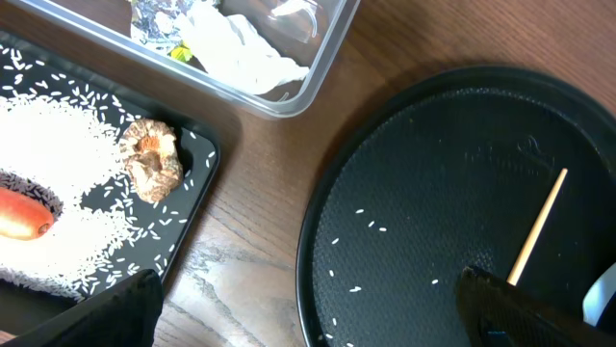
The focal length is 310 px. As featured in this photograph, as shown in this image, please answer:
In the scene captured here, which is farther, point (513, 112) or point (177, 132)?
point (513, 112)

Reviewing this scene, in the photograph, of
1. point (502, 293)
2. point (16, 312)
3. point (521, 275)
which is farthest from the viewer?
point (521, 275)

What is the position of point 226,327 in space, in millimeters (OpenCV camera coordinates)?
(-73, 132, 268)

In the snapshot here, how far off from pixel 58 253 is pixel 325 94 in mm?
256

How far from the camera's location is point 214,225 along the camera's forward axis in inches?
10.47

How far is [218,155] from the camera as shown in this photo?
0.856 feet

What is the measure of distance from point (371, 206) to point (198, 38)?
0.20 meters

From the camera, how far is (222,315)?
26.7cm

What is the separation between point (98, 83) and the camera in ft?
0.83

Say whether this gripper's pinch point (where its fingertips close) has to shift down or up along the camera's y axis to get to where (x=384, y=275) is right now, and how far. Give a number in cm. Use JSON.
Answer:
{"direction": "down", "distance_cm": 5.7}

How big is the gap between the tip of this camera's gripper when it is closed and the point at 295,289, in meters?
0.19

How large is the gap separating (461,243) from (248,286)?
19.8cm

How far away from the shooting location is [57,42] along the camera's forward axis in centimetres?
25.0

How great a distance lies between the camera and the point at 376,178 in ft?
0.92

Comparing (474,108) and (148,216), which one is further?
(474,108)

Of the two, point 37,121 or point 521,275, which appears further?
point 521,275

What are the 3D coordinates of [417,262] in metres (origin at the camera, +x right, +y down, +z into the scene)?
(0.097, 0.081, 0.285)

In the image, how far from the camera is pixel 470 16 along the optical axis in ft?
0.97

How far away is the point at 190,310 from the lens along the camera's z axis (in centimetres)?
26.3

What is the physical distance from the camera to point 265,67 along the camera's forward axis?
0.820 ft

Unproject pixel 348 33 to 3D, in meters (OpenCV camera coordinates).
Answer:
(0.034, -0.127, 0.282)

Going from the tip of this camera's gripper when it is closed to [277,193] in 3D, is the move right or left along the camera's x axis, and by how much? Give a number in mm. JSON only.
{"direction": "left", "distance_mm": 28}

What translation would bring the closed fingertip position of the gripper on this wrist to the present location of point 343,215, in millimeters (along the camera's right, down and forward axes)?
(29, 3, 180)

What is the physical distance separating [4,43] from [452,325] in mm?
448

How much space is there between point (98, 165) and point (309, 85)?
0.19m

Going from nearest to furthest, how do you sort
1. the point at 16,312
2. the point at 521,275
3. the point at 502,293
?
the point at 502,293
the point at 16,312
the point at 521,275

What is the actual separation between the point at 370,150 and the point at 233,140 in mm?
120
